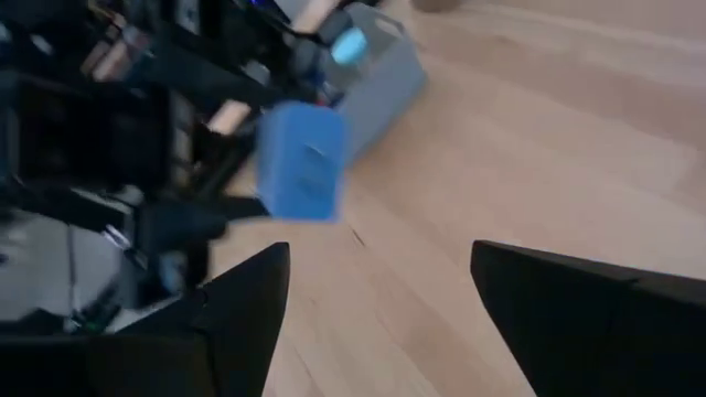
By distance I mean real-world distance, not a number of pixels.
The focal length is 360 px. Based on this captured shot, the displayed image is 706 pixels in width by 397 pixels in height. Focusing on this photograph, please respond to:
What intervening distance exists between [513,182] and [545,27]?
19.4 centimetres

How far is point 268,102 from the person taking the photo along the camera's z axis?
176 millimetres

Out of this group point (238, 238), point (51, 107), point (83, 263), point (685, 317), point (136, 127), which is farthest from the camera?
point (83, 263)

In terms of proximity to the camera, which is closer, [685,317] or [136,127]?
[685,317]

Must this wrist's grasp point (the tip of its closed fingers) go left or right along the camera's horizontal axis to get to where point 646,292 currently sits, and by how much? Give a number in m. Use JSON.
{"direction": "right", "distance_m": 0.039}

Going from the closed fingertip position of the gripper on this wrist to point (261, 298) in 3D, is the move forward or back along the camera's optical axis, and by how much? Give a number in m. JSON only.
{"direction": "back", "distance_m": 0.027}

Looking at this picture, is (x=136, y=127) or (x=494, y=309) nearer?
(x=494, y=309)

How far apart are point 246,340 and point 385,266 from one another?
318 millimetres

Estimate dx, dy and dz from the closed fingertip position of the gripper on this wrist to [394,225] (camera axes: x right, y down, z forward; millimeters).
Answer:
(36, 12, 289)

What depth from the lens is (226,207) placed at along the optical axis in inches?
7.21

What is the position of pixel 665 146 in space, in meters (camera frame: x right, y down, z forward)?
(0.255, -0.042, 0.288)

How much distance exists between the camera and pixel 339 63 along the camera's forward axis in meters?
0.42

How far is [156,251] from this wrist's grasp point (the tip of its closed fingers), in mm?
146

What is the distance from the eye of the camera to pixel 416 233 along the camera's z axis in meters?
0.38

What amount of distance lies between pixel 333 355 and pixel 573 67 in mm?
383

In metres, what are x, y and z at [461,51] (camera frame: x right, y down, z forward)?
(0.138, -0.185, 0.450)

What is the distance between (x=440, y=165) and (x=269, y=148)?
280 millimetres

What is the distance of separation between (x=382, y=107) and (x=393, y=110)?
0.072ft

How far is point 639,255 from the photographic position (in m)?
0.27

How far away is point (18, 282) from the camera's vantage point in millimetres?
3256

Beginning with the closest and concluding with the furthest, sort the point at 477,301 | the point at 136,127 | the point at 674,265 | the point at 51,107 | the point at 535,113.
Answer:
the point at 51,107 < the point at 136,127 < the point at 674,265 < the point at 477,301 < the point at 535,113

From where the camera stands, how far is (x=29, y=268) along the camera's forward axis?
3.24 meters

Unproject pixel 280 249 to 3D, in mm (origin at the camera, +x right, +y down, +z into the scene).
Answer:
(-20, 14, 98)

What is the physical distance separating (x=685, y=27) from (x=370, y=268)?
36.7 cm

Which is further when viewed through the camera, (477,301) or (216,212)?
(477,301)

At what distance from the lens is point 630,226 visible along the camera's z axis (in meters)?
0.28

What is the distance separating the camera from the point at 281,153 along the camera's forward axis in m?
0.14
